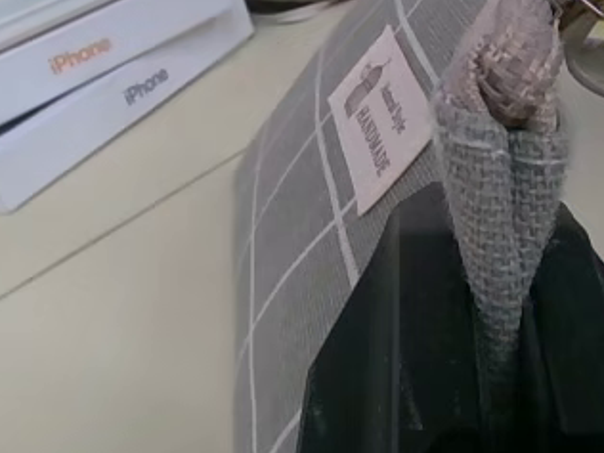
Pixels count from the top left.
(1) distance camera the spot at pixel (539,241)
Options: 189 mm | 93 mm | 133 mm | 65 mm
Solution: 65 mm
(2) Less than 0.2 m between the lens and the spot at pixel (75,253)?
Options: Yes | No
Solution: No
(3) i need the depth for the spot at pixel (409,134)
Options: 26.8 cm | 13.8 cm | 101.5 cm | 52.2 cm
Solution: 13.8 cm
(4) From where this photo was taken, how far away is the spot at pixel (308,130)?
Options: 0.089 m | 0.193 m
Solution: 0.193 m
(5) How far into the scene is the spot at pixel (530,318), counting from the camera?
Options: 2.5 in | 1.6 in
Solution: 2.5 in
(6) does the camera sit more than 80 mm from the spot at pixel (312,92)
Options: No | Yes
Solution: Yes
